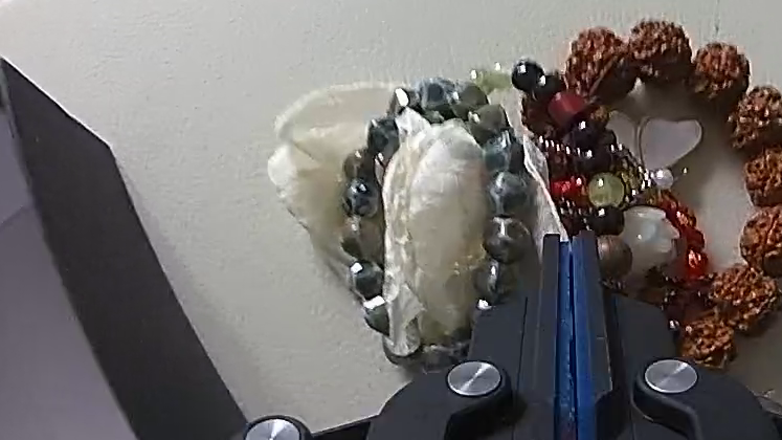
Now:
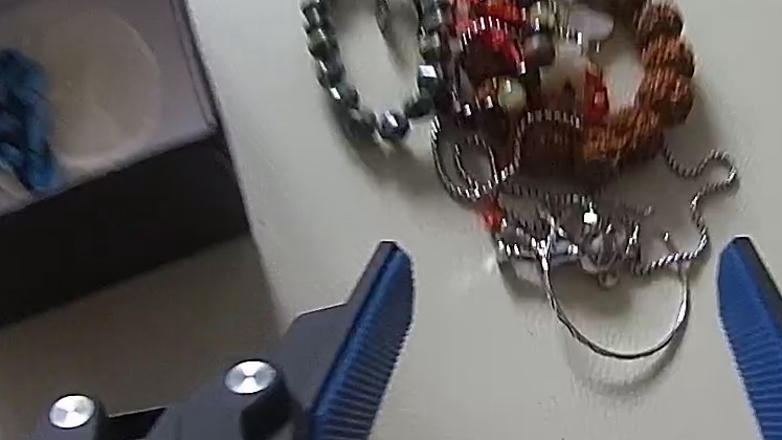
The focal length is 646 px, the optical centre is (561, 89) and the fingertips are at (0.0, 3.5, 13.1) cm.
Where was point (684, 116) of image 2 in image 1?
out of view
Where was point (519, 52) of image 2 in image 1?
[592, 228]
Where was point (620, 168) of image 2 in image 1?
[730, 356]
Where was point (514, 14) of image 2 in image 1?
[579, 189]
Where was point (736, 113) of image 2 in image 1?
out of view
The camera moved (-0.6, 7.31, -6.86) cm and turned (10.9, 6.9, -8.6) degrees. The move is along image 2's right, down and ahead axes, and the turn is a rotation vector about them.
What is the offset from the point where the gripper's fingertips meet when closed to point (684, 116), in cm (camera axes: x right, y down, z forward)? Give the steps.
Match in image 1: out of view, so can't triangulate
Depth ≈ 22.0 cm
Right of the camera = (x - centre x) × depth / focal length = (684 - 561) × 22.0 / 646 = 4.2 cm
Down from the camera = (y - centre y) × depth / focal length = (116 - 89) × 22.0 / 646 = 0.9 cm
From the fingertips = (right, down, depth) - fingertips = (4.2, 0.9, 22.0) - (0.0, 3.5, 13.1) = (4.2, -2.6, 8.9) cm
Between the fingers? no
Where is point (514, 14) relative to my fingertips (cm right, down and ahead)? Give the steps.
Match in image 1: (579, 189)
Lens distortion: small
Corrected for the turn = (579, 189) rotated by (-10.9, -6.9, 8.6) degrees = (474, 317)
Parallax in y = 317 - 14 = 303 px
Pixels from centre = 317 - 89 = 228 px
Depth = (focal length × move down - pixels from centre × move ahead) / parallax = (646 × 7.31 - 228 × (-6.86)) / 303 = (4722.26 - (-1564.08)) / 303 = 6286.34 / 303 = 20.7 cm
Right of the camera = (x - centre x) × depth / focal length = (514 - 561) × 20.7 / 646 = -1.5 cm
Down from the camera = (y - centre y) × depth / focal length = (14 - 89) × 20.7 / 646 = -2.4 cm
From the fingertips = (right, down, depth) - fingertips = (-1.5, -2.4, 20.7) - (0.0, 3.5, 13.1) = (-1.5, -5.9, 7.6) cm
Between the fingers? no
